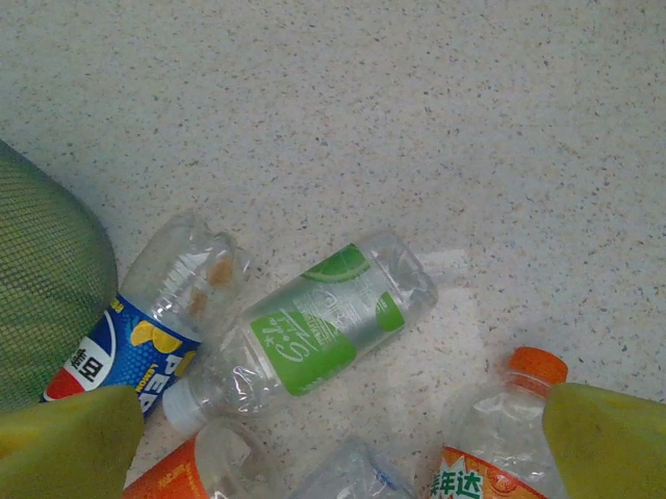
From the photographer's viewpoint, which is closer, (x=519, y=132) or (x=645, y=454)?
(x=645, y=454)

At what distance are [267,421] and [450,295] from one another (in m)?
0.142

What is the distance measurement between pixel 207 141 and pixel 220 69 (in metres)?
0.070

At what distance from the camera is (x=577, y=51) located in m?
0.320

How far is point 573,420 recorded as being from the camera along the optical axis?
0.270 feet

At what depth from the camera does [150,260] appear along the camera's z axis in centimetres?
23.1

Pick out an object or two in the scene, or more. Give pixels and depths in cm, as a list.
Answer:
- Pepsi bottle (136, 333): 21.9 cm
- orange-capped bottle (500, 438): 20.2 cm
- green-labelled bottle (328, 327): 21.2 cm
- green bin wall (42, 301): 21.5 cm

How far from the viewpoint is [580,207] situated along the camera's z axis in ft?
0.923

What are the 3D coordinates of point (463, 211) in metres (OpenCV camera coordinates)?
(0.091, -0.030, 0.286)

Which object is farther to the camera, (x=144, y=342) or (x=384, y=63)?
(x=384, y=63)

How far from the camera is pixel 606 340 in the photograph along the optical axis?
254mm

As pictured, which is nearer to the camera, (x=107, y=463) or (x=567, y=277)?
(x=107, y=463)

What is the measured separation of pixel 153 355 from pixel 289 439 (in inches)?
3.83

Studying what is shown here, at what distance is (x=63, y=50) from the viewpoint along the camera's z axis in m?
0.358

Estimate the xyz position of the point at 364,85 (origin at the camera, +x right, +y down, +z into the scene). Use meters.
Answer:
(0.024, -0.134, 0.324)

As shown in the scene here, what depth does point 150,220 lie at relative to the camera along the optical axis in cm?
30.2

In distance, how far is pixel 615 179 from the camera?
286 millimetres
